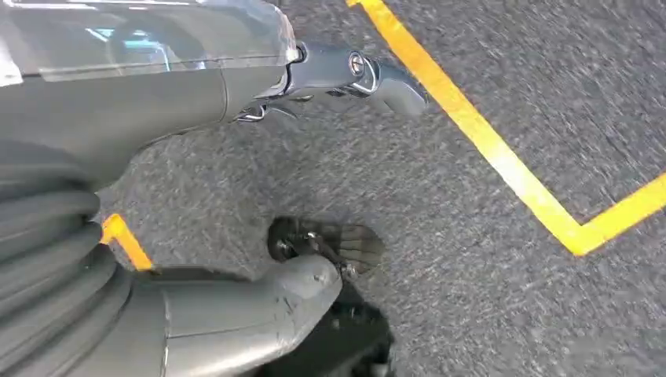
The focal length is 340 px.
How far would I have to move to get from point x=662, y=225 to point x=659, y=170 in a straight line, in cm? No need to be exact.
approximately 3 centimeters
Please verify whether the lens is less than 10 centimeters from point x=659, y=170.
no
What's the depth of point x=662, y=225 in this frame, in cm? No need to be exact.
approximately 21 centimeters
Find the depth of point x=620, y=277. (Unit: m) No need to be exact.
approximately 0.21 meters
